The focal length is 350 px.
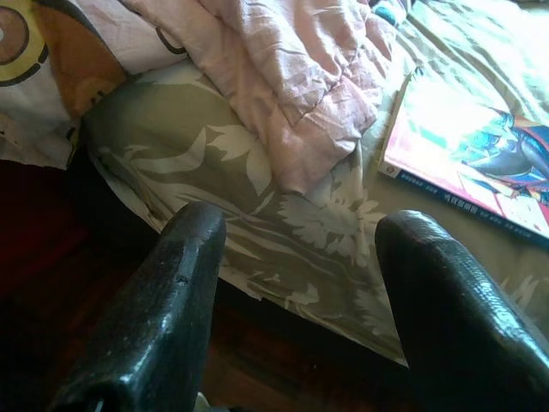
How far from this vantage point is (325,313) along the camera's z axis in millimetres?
439

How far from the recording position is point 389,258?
0.095m

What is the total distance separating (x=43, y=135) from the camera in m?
0.311

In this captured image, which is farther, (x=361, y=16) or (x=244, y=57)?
(x=361, y=16)

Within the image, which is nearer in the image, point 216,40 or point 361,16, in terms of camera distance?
point 216,40

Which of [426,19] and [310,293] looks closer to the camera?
[310,293]

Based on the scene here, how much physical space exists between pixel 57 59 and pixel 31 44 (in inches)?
0.74

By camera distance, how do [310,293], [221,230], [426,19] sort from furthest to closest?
[426,19], [310,293], [221,230]

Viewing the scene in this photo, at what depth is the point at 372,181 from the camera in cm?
30.5

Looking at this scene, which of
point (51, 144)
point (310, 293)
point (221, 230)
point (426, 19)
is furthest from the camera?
point (426, 19)

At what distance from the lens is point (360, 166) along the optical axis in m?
0.305

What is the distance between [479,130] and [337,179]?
167 mm

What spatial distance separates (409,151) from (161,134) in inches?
8.91

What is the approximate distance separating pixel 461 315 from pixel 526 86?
20.47 inches

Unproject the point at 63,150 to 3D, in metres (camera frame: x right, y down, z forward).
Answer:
(-0.218, -0.056, 0.358)

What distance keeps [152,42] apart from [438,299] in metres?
0.306

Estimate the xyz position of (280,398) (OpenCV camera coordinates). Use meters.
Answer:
(0.008, 0.323, 0.577)

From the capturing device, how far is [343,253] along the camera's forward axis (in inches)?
13.35

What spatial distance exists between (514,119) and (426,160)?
14.6 cm

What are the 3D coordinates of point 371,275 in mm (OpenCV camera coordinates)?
(92, 68, 335)

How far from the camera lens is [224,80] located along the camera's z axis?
307mm

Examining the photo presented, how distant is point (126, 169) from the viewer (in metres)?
0.391

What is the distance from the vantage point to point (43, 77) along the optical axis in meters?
0.274
